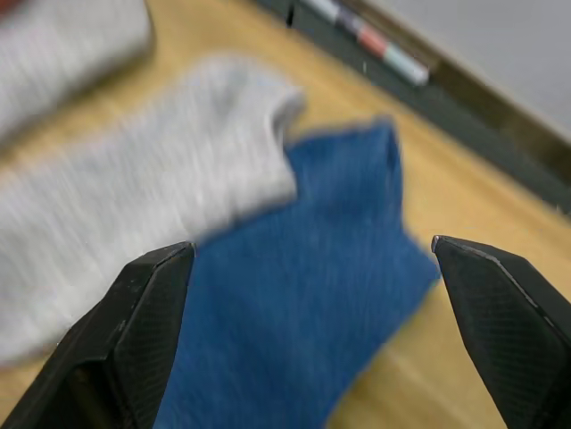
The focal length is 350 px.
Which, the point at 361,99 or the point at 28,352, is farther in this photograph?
the point at 361,99

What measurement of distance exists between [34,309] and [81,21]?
161 millimetres

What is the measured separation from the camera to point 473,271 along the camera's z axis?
0.086 metres

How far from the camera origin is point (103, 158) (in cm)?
16.9

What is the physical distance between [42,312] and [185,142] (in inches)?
3.79

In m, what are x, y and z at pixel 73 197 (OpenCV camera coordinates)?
(-0.097, -0.007, 0.159)

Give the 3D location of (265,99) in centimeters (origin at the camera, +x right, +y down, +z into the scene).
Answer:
(-1.0, -6.1, 18.6)

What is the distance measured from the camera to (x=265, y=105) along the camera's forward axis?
185mm

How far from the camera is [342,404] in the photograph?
139mm

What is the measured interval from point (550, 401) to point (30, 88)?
0.770 feet

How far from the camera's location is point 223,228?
0.159 m

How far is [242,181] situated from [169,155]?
3.9 centimetres

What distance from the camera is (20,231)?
151 millimetres

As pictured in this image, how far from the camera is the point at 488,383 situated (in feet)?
0.257

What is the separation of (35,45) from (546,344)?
0.825ft

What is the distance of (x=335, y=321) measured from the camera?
14.4 cm

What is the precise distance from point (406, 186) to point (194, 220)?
0.105 m

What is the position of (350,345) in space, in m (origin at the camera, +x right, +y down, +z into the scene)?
(0.027, 0.054, 0.141)

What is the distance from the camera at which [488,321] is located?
7.9cm

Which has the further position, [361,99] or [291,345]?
[361,99]
